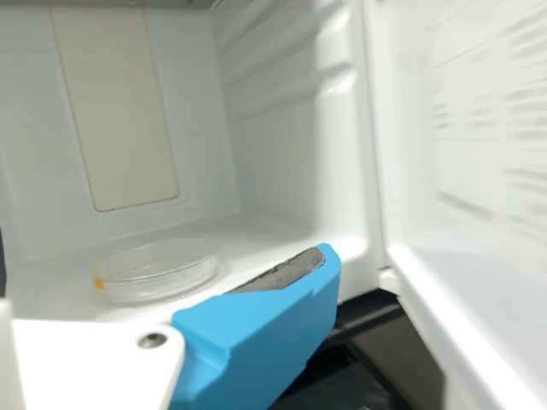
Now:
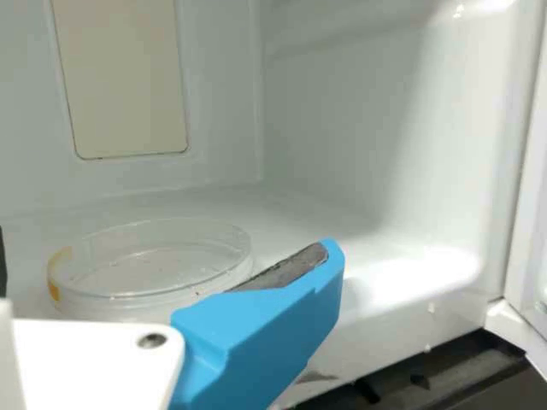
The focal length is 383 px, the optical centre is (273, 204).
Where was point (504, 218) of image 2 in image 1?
[376, 212]
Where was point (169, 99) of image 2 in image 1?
[161, 160]
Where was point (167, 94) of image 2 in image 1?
[160, 156]
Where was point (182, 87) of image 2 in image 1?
[170, 150]
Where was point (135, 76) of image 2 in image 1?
[134, 146]
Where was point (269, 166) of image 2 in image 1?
[244, 200]
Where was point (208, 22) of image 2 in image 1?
[185, 101]
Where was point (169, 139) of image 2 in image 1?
[164, 189]
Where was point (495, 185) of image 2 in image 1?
[365, 192]
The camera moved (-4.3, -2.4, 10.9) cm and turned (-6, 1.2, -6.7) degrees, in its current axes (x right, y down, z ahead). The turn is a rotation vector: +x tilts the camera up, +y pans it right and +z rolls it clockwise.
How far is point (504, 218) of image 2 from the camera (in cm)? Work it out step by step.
Same point in image 1: (376, 212)
Lens distortion: small
With the camera's turn undone = (376, 212) rotated by (6, -1.2, 6.7) degrees = (368, 183)
Disparity in x = 368 - 504 = -136 px
Pixels from centre = 368 - 273 = 95 px
Depth = (focal length * move right - pixels from centre * move ahead) / disparity = (383 * (-4.3) - 95 * 10.9) / (-136) = (-1646.9 - 1035.5) / (-136) = -2682.4 / (-136) = 19.7 cm
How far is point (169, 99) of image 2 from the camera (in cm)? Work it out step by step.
Same point in image 1: (161, 160)
Lens distortion: small
With the camera's turn undone = (161, 160) rotated by (6, -1.2, 6.7) degrees = (158, 105)
Disparity in x = 158 - 169 = -11 px
Pixels from centre = 158 - 273 = -115 px
Depth = (focal length * move right - pixels from centre * move ahead) / disparity = (383 * (-4.3) - (-115) * 10.9) / (-11) = (-1646.9 - (-1253.5)) / (-11) = -393.4 / (-11) = 35.8 cm
